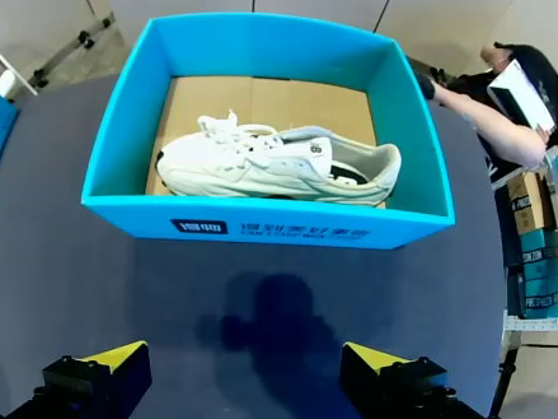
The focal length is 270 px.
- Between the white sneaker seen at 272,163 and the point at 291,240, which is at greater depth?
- The point at 291,240
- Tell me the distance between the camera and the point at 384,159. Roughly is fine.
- 289 mm
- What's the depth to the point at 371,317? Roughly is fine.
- 335 mm
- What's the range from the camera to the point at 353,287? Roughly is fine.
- 346 mm
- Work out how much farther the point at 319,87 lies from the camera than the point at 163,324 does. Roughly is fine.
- 150 mm
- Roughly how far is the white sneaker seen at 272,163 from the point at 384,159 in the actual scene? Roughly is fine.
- 130 mm
